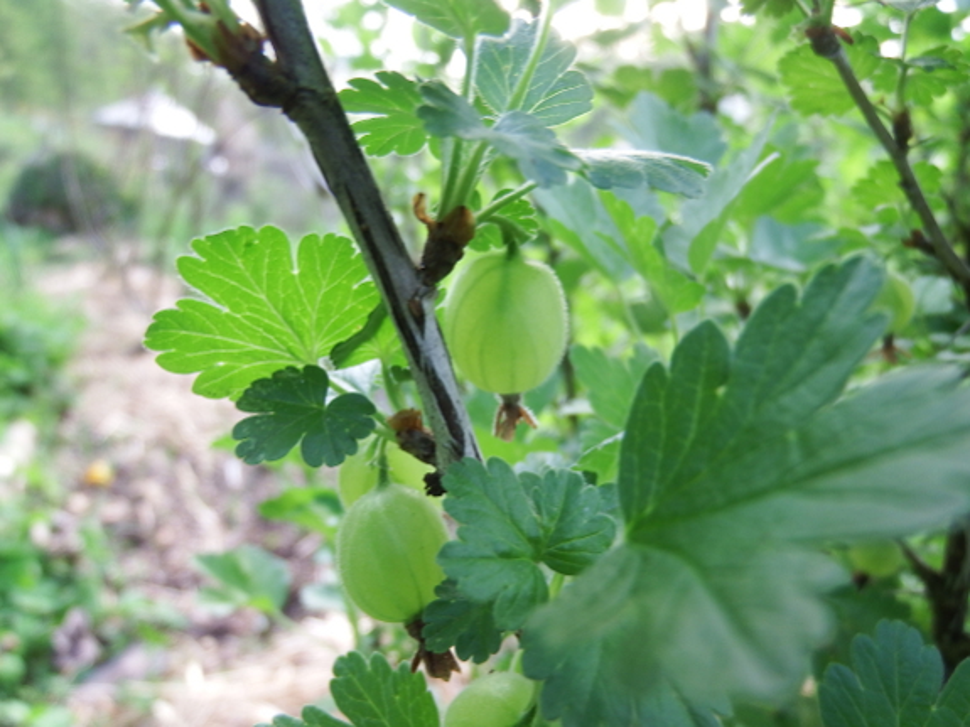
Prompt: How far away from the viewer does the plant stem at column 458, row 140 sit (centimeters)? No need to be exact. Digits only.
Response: 11

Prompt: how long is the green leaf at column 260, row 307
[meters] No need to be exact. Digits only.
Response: 0.03

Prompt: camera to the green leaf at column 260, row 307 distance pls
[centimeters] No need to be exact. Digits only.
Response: 12

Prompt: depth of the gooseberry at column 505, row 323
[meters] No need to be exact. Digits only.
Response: 0.12

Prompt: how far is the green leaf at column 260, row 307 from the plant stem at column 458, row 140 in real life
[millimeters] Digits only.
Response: 35

